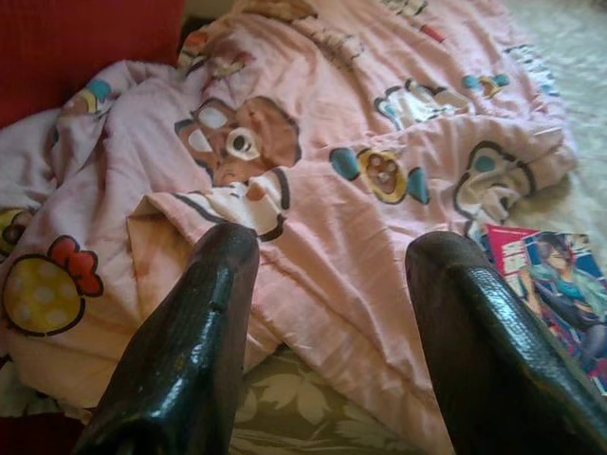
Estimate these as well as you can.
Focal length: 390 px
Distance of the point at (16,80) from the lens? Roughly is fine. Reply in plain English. From the lens, the point at (16,80) is about 37 centimetres away.
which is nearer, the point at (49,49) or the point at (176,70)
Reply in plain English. Of the two, the point at (49,49) and the point at (176,70), the one nearest the camera is the point at (49,49).
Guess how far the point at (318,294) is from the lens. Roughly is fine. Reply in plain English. From where the picture was taken, the point at (318,294) is about 36 centimetres away.
